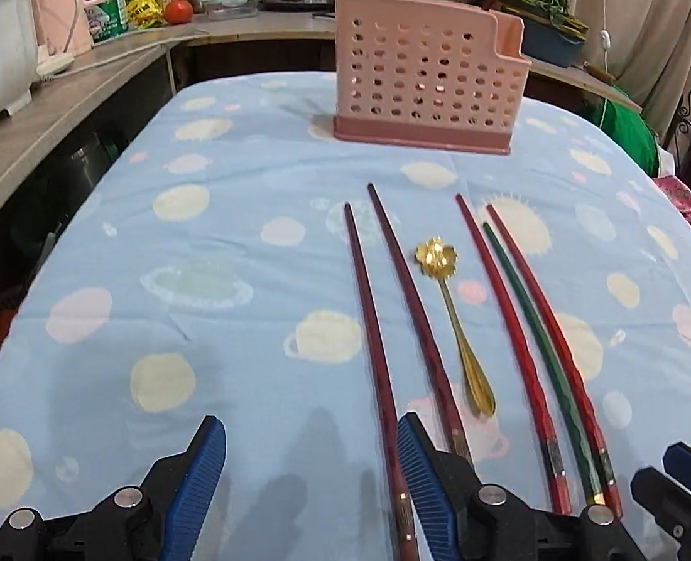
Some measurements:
So how far away from us is the tomato at (178, 10) in this picture? [cm]
roughly 73.1 cm
Could you estimate how far the surface at (301, 424) is from the camera? [cm]
roughly 16.6 cm
From where the camera sits, does the blue spotted tablecloth at (214, 240) lie nearer than the gold spoon at (458, 326)? Reply YES or NO.
NO
Estimate the distance from the camera to the surface at (246, 71). [cm]
roughly 77.3 cm
farther from camera: the surface at (471, 15) or the pink perforated holder at (424, 81)?
the pink perforated holder at (424, 81)
Between the blue spotted tablecloth at (214, 240) and the pink perforated holder at (424, 81), how far is it? [cm]
roughly 23.1 cm
